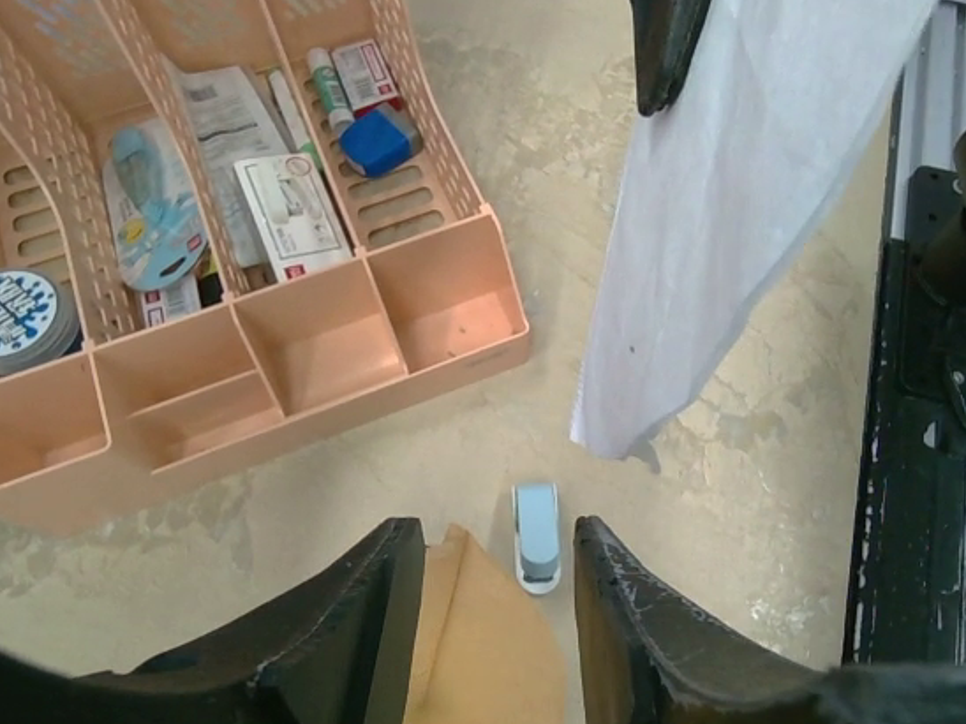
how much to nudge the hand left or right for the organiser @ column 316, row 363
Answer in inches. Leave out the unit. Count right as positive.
-5.1
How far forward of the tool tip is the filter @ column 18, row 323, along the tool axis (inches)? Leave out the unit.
9.1
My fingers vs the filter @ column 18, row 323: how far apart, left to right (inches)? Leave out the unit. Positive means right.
-11.5
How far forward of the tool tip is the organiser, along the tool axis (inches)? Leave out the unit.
9.7
